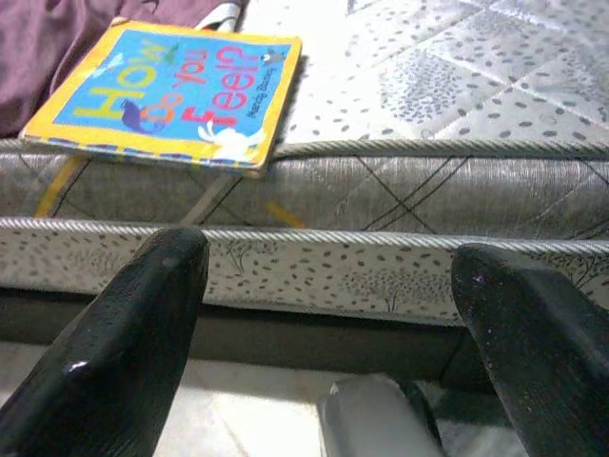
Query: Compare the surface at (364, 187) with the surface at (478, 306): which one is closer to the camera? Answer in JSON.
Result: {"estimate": "surface at (478, 306)"}
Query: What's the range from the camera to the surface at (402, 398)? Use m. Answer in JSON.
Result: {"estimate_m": 0.256}
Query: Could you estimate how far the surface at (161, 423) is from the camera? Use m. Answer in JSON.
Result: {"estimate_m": 0.074}
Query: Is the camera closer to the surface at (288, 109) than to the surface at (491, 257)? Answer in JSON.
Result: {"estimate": false}
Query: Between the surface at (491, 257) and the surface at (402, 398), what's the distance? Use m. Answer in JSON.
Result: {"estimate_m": 0.202}
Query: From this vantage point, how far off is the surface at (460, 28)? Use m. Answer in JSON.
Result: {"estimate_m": 0.328}
